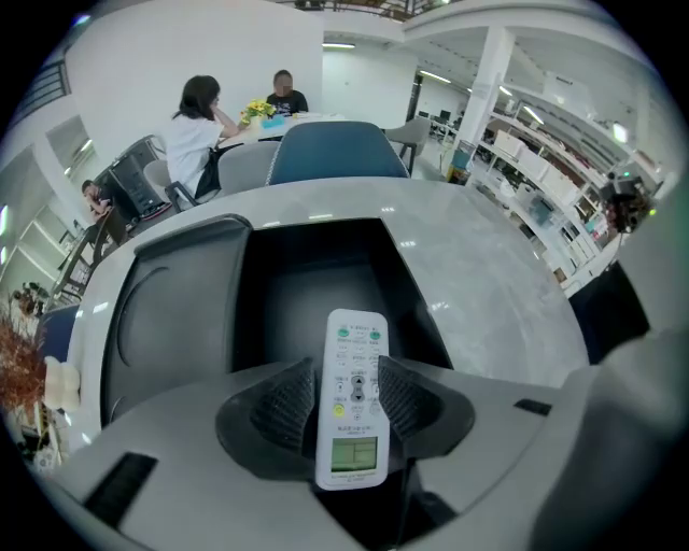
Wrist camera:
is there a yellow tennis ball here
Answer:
no
How far away does the white remote control at (352, 398) sit from the point where this was shot (millimeters)?
Answer:
Looks like 94 millimetres.
Which one is farther, camera-wise: point (431, 208) or point (389, 158)?
Answer:
Point (389, 158) is the more distant one.
900 millimetres — is point (361, 135) closer than that to the camera?
Answer:
yes
